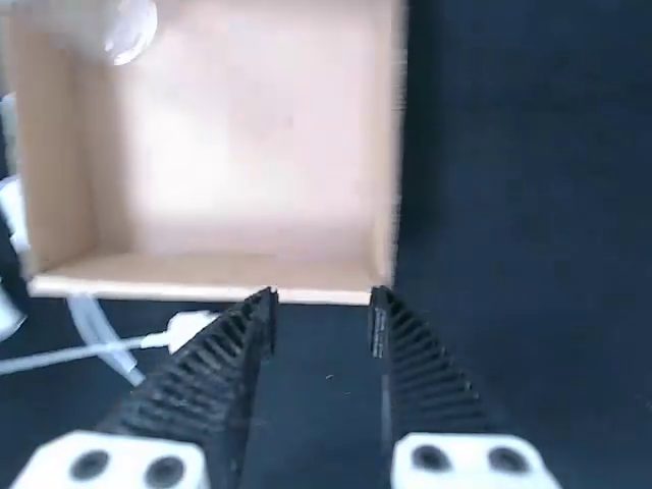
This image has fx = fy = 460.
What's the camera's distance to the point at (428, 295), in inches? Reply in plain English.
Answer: The camera is separated from the point at (428, 295) by 10.0 inches.
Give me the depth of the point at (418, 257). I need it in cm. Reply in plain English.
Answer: Seen from the camera, the point at (418, 257) lies at a depth of 24.8 centimetres.
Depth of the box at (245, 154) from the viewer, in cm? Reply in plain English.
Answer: From the lens, the box at (245, 154) is about 23.0 centimetres away.
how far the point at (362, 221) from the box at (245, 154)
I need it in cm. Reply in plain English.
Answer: The direct distance between the point at (362, 221) and the box at (245, 154) works out to 6.8 centimetres.
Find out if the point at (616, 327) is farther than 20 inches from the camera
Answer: No.
